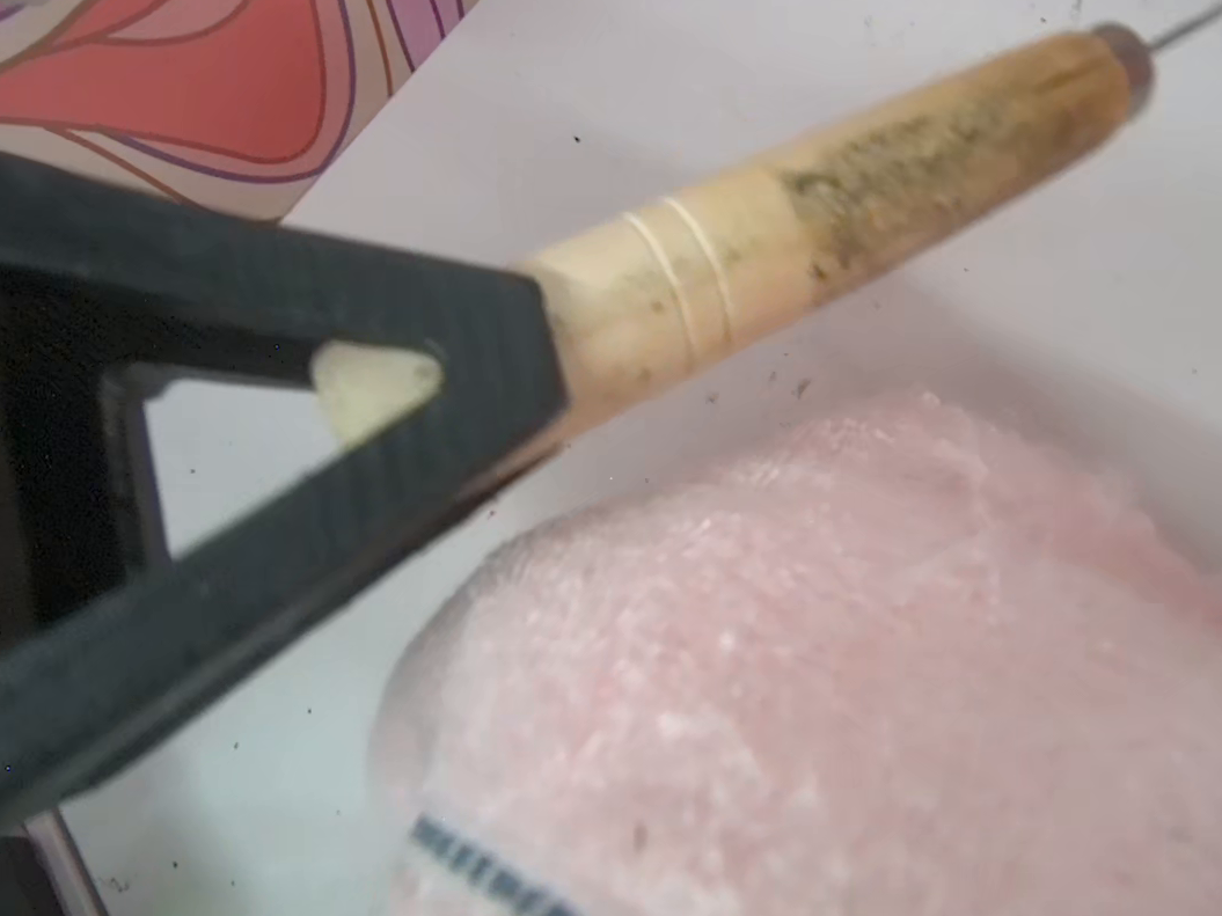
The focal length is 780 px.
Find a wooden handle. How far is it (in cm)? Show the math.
Pixel: (700, 271)
Opposite edges: (777, 149), (850, 290)
Size in pixels = sqrt((850 - 777)^2 + (290 - 149)^2) = 159 px
Physical size: about 2.1 cm
Depth = focal length * physical size / size in pixels = 780 * 2.1 / 159 = 10.3 cm
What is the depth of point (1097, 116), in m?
0.120
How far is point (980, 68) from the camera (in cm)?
11.8
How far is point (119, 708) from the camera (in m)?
0.068
